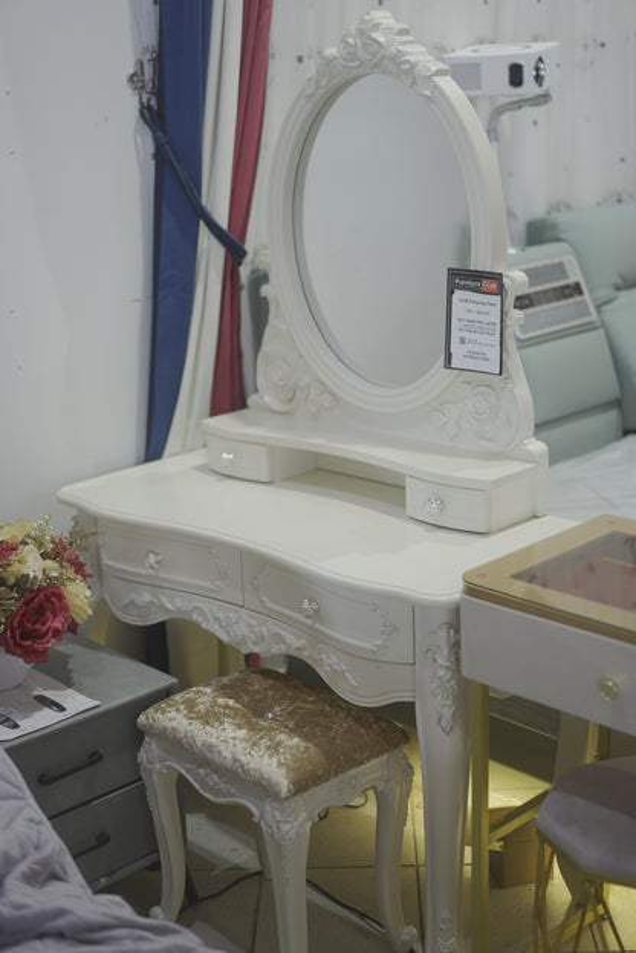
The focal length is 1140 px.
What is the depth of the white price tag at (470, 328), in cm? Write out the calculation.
Opposite edges: (475, 269), (472, 373)
Physical span ≈ 18.1 cm
Apparent span = √((475 - 472)² + (373 - 269)²) = 104 px
Distance = focal length × physical span / apparent span = 1140 × 18.1 / 104 = 198.4 cm
